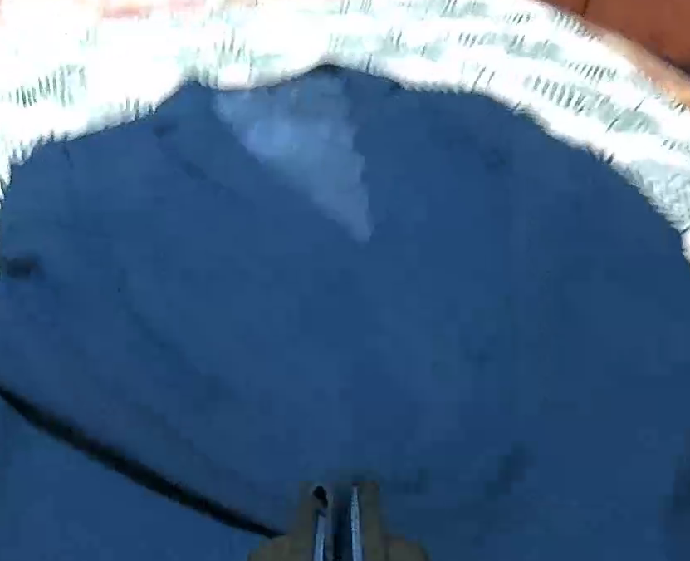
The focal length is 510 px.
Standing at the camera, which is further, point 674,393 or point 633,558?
point 674,393

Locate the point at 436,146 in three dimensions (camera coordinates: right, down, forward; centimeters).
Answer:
(6.1, -9.3, 33.9)

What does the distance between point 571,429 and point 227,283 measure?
0.515 feet

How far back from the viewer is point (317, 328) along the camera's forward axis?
0.206 metres

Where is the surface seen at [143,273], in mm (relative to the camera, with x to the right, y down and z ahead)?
(-91, -6, 220)

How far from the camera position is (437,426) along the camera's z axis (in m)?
0.170

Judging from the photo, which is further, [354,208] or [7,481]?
[354,208]

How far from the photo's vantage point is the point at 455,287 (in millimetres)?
236

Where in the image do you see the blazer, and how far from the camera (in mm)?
(353, 332), 207 mm

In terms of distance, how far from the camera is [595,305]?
229 mm

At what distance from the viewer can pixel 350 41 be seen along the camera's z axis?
0.571 metres

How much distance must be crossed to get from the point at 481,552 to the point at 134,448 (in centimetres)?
11.6

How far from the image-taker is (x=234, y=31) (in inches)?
23.80

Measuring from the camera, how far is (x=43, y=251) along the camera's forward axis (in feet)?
0.708

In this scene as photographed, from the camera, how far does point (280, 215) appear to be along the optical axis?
0.906 feet

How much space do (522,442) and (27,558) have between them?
0.575ft

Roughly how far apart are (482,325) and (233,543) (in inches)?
5.35

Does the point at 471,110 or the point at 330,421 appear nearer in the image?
the point at 330,421
